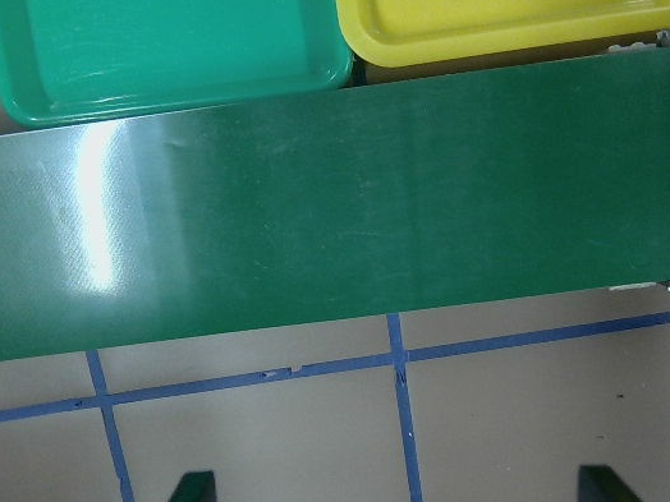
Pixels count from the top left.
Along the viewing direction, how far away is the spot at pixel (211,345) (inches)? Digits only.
18.9
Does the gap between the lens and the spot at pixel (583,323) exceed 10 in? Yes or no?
yes
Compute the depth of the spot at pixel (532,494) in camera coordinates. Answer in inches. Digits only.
19.6
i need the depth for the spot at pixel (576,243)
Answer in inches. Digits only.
15.1
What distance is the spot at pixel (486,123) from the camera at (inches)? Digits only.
14.8
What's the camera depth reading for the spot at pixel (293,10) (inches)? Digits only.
17.0
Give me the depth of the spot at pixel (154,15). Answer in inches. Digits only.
17.1
